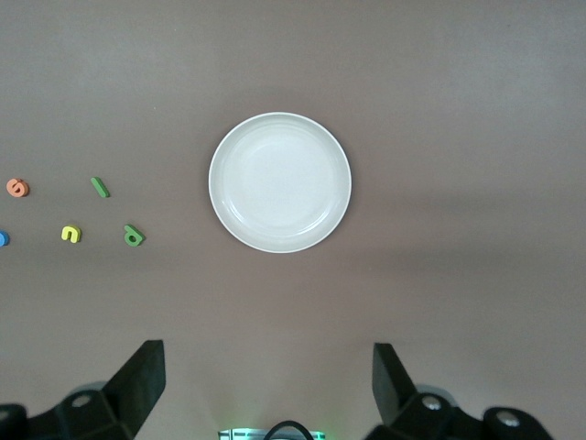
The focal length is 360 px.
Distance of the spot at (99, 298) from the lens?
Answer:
579mm or so.
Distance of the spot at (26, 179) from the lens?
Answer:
522mm or so.
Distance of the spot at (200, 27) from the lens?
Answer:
461mm or so.
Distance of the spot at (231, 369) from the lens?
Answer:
616mm or so.
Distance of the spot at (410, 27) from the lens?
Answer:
457mm or so.
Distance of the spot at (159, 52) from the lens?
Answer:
470mm or so.
